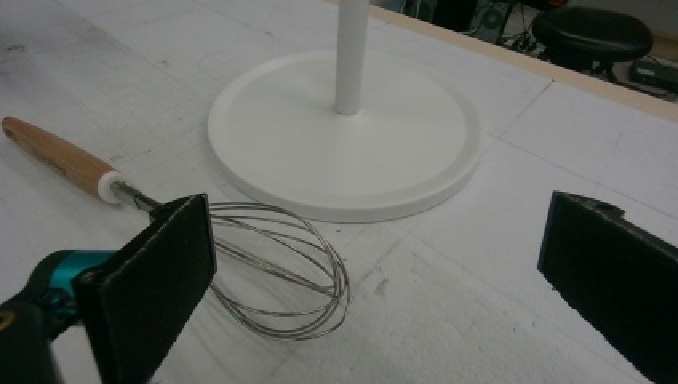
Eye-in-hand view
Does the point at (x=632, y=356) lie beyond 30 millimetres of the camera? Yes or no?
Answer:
Yes.
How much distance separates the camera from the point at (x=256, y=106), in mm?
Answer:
Maybe 268 millimetres.
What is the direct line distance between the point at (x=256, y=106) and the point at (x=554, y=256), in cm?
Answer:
Just about 23.1 centimetres.
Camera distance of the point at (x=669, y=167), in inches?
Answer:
Roughly 9.6 inches from the viewpoint.
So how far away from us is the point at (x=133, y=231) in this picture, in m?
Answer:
0.194 metres.
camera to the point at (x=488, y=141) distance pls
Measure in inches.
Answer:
Depth: 10.3 inches.
